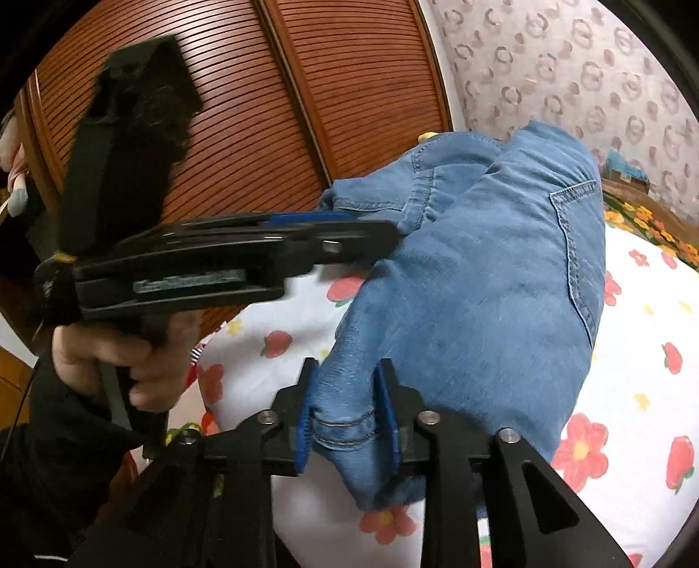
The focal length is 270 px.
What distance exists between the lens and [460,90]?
1.466m

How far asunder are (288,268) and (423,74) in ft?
3.813

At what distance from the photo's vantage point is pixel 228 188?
1.777 ft

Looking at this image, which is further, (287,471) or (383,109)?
(383,109)

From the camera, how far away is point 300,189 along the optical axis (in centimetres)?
66.5

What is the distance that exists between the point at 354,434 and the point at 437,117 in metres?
1.224

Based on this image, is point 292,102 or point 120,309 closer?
point 120,309

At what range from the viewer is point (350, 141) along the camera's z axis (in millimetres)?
704

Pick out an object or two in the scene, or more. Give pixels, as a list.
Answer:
- pants [481,271]

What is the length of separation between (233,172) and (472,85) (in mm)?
1930

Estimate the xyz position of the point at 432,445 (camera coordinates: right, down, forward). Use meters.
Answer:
(0.027, 0.041, 0.072)

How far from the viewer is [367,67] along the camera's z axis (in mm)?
618

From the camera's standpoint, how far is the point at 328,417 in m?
0.102

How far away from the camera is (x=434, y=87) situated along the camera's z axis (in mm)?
832

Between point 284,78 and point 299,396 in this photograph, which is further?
point 284,78

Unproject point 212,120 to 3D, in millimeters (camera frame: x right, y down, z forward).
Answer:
(-269, -389, 444)

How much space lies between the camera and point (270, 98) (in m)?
0.501

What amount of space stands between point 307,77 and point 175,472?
0.766 m
